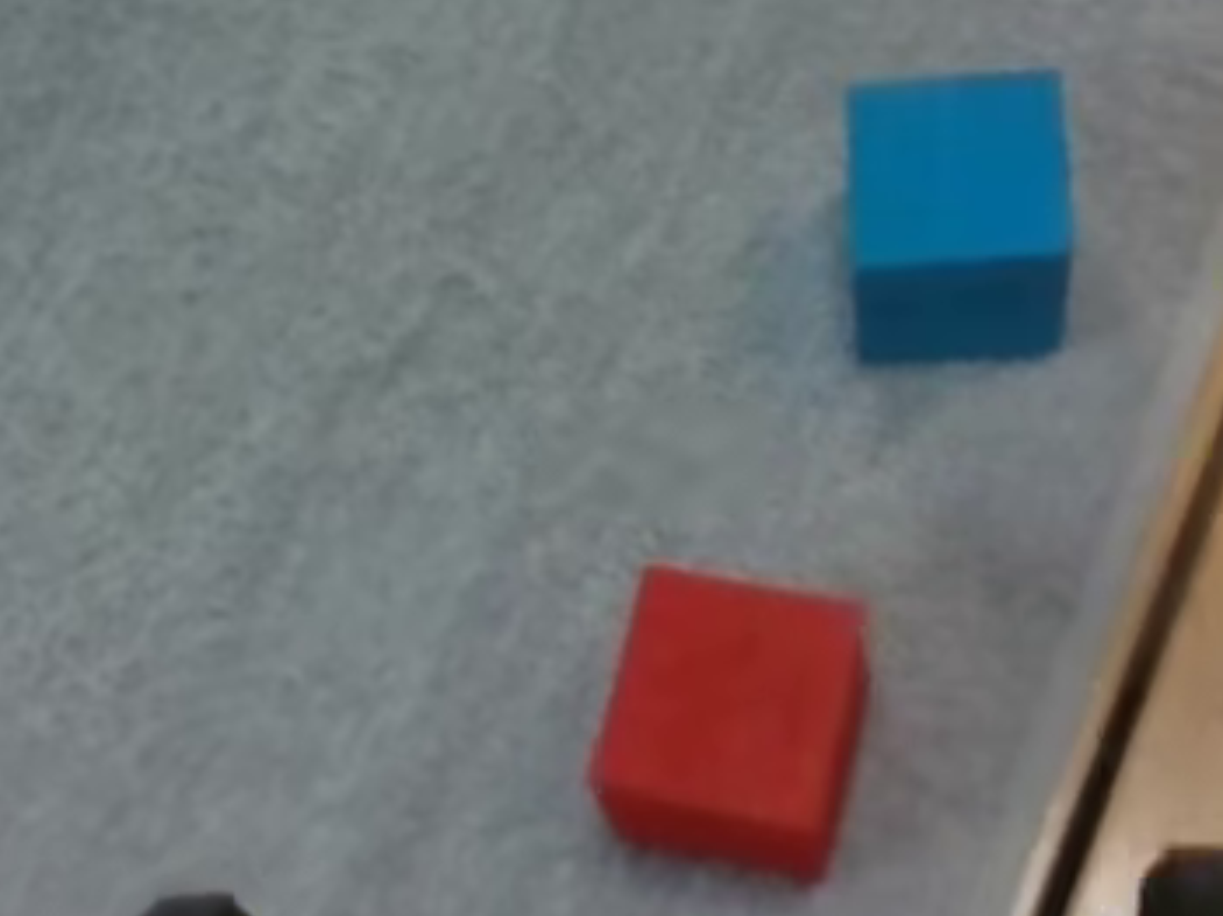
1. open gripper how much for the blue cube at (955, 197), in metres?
0.039 m
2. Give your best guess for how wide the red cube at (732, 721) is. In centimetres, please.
4.0 cm
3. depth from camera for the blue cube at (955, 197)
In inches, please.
15.2 in
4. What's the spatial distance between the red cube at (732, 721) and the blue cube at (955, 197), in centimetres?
10.5 cm
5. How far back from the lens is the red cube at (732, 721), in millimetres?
352 mm
